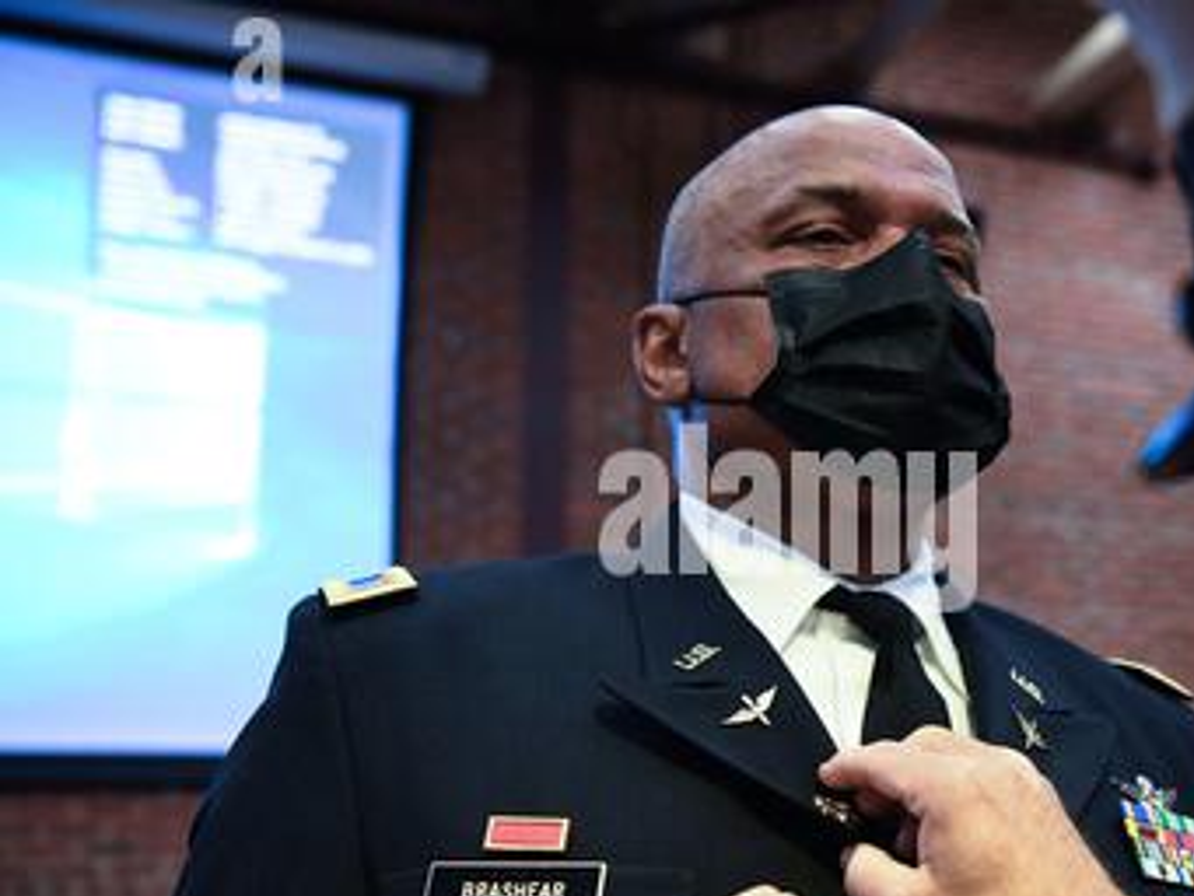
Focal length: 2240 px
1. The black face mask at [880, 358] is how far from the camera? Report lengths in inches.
Around 50.3 in.
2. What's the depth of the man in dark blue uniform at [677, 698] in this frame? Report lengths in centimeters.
I'd say 117.2 cm.
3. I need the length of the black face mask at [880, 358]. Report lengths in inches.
I make the black face mask at [880, 358] about 7.8 in.
